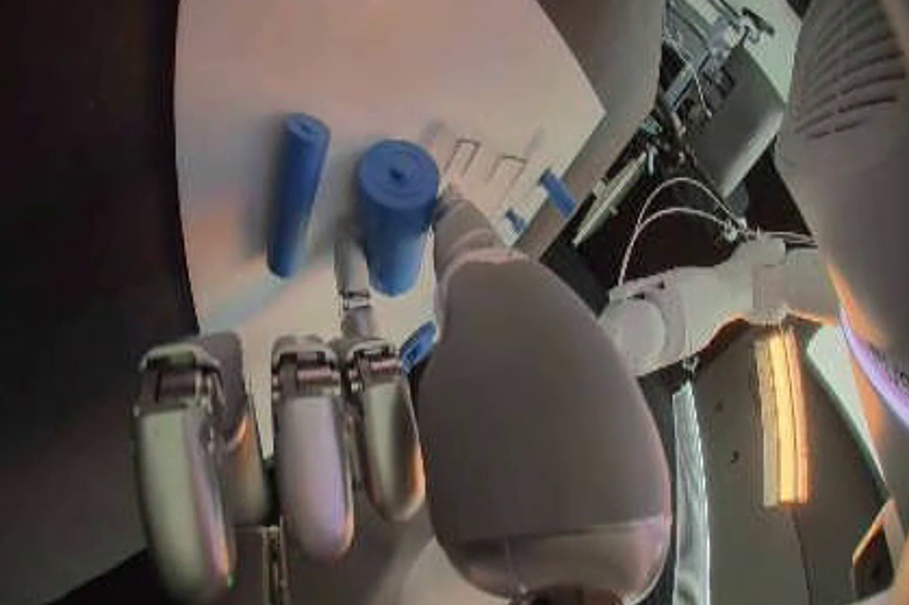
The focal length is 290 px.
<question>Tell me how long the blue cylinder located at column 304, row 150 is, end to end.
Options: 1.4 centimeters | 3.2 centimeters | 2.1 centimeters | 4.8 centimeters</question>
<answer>4.8 centimeters</answer>
